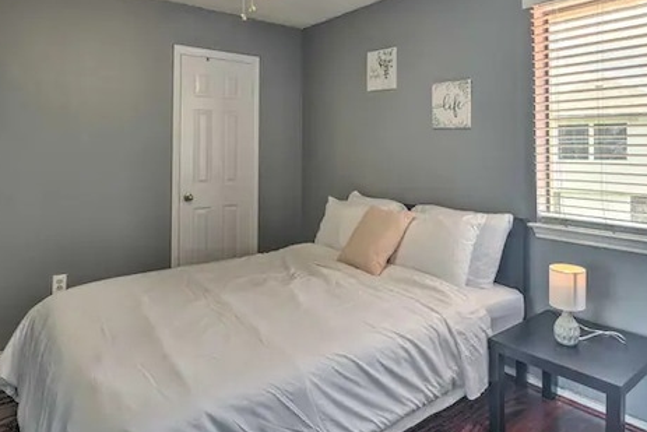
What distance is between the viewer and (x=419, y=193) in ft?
10.6

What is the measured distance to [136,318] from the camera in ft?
6.74

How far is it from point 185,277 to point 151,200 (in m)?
1.17

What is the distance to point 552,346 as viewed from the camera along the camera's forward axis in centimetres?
208

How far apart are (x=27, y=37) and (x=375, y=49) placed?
2325 millimetres

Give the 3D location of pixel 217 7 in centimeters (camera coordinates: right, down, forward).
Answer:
(-82, -162, 361)

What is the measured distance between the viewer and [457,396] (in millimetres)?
2137

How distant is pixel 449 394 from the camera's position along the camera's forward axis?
2.11 m

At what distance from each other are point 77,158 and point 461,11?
2.73 meters

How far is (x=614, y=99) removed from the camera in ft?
7.13

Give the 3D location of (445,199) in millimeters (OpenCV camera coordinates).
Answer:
(806, -113, 3055)

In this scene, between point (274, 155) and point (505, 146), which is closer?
point (505, 146)

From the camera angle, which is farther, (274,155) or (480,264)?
(274,155)

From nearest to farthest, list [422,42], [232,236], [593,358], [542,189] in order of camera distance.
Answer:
[593,358] → [542,189] → [422,42] → [232,236]

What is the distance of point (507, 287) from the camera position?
2.60m

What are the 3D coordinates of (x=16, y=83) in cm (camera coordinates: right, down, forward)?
(-194, -84, 303)

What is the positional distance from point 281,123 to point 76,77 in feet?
5.31

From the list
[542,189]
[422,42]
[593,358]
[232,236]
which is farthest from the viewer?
[232,236]

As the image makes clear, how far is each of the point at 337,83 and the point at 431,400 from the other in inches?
106

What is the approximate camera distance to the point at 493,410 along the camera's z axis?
215cm

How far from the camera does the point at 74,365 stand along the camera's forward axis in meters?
1.67

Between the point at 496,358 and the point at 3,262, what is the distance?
3.00m

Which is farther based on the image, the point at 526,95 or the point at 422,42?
the point at 422,42
